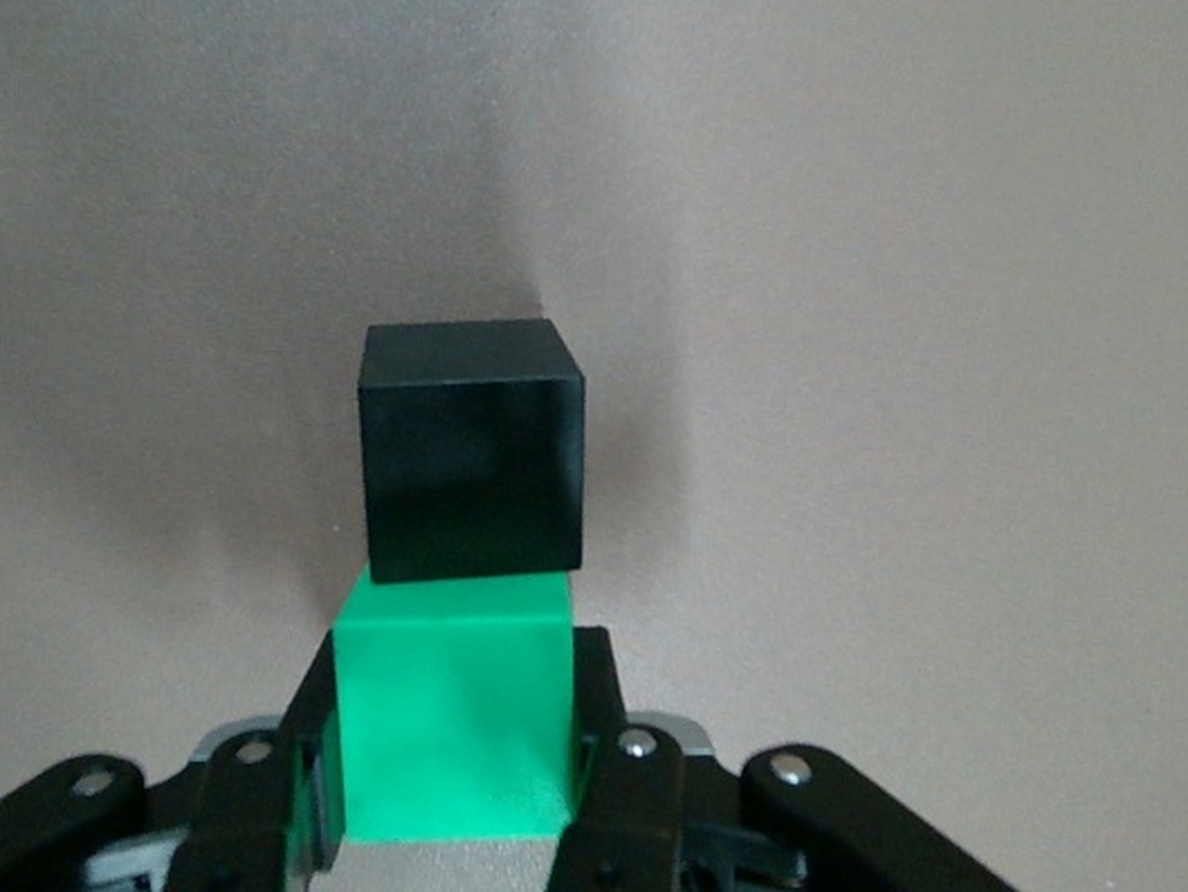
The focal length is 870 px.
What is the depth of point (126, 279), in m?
0.16
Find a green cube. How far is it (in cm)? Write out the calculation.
Pixel: (457, 668)
Edge pixels: (452, 581), (457, 840)
Apparent span = √((457 - 452)² + (840 - 581)²) = 259 px
Actual span ≈ 3.6 cm
Depth = focal length × actual span / apparent span = 870 × 3.6 / 259 = 12.1 cm
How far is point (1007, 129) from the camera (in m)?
0.18
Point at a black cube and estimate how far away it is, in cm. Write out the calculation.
Pixel: (470, 407)
Edge pixels: (362, 455), (582, 442)
Apparent span = √((582 - 362)² + (455 - 442)²) = 220 px
Actual span ≈ 3.2 cm
Depth = focal length × actual span / apparent span = 870 × 3.2 / 220 = 12.7 cm
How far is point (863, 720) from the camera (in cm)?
18.3
